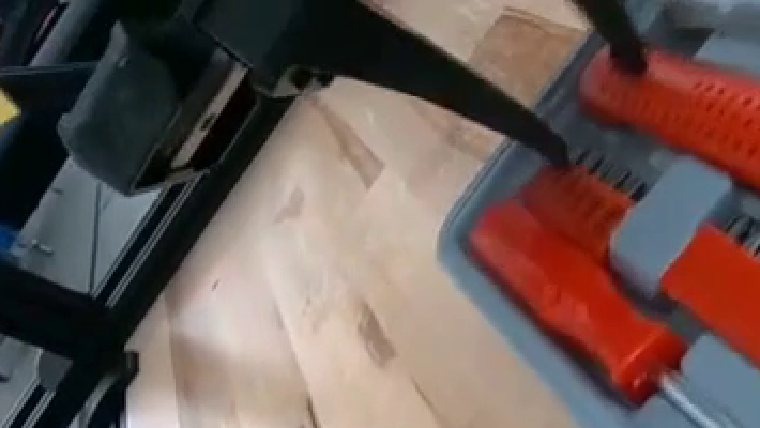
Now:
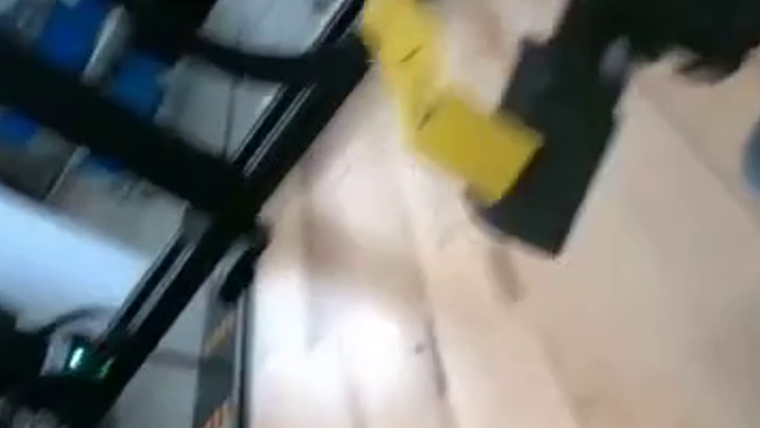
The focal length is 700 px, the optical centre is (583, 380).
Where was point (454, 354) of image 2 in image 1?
[335, 425]
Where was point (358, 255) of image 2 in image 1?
[229, 365]
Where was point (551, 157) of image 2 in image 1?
moved
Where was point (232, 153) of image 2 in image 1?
[92, 292]
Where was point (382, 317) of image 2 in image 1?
[258, 414]
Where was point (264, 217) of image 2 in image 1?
[131, 348]
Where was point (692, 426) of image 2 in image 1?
[561, 427]
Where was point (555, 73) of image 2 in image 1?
moved
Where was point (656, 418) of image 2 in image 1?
out of view
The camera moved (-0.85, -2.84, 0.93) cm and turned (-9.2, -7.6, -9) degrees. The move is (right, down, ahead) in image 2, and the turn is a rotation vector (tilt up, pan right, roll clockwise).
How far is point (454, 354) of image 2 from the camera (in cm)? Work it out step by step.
Match in image 1: (335, 425)
Lens distortion: small
Without the rotation = (335, 425) rotated by (9.2, 7.6, 9) degrees = (439, 282)
Parallax in y = 282 - 354 = -72 px
Pixels from centre = 282 - 380 = -98 px
Depth = (focal length * move down - pixels from centre * move ahead) / parallax = (700 * (-2.84) - (-98) * 0.93) / (-72) = (-1988 - (-91.14)) / (-72) = -1896.86 / (-72) = 26.3 cm
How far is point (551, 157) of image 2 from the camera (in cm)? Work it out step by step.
Match in image 1: it moved, so can't triangulate
Depth: about 12.6 cm
